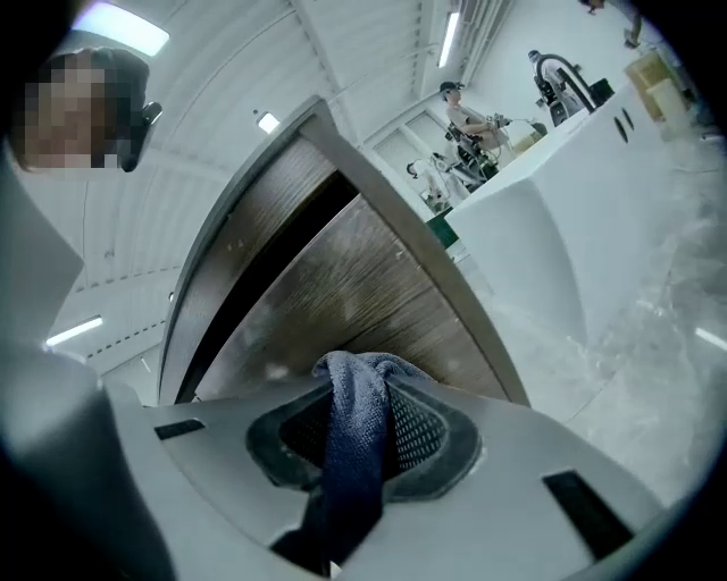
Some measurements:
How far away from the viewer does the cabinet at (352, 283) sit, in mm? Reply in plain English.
The distance from the camera to the cabinet at (352, 283) is 123 mm.
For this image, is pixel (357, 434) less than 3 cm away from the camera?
no
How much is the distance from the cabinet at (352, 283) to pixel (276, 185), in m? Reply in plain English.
Measured point to point, the cabinet at (352, 283) and pixel (276, 185) are 0.098 m apart.
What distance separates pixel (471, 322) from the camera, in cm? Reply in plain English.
Pixel (471, 322) lies at roughly 11.4 cm from the camera.
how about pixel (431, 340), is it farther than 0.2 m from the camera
no
